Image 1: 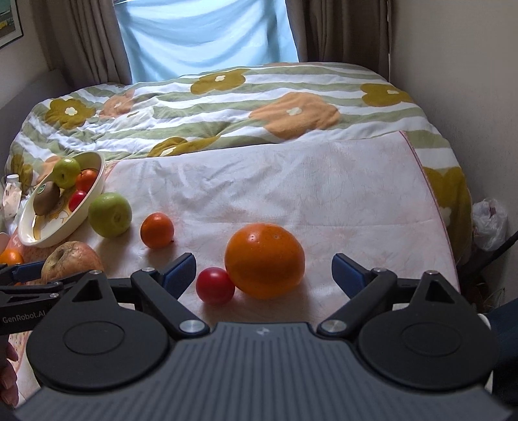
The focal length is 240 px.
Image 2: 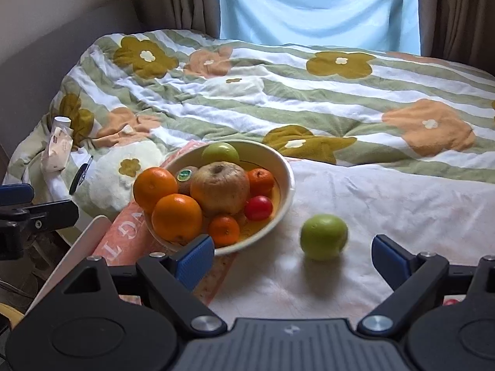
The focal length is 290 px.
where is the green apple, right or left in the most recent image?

right

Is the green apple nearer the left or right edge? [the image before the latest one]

left

